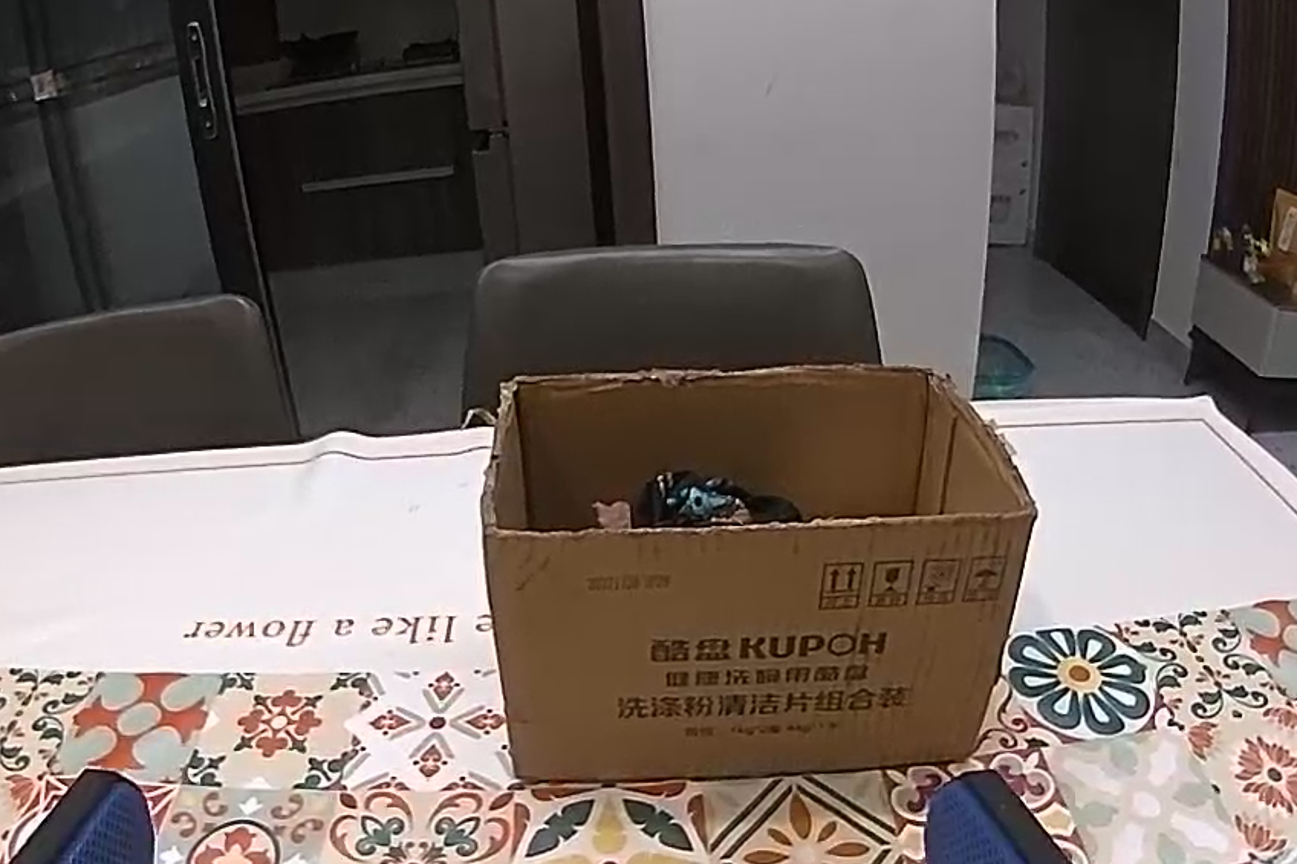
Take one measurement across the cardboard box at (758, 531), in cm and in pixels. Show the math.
Physical size ≈ 20.5 cm
Opposite edges: (752, 373), (768, 773)
Size in pixels = √((768 - 752)² + (773 - 373)²) = 400 px
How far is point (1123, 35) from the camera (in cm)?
241.1
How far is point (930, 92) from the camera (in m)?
1.34
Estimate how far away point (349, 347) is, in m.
2.88
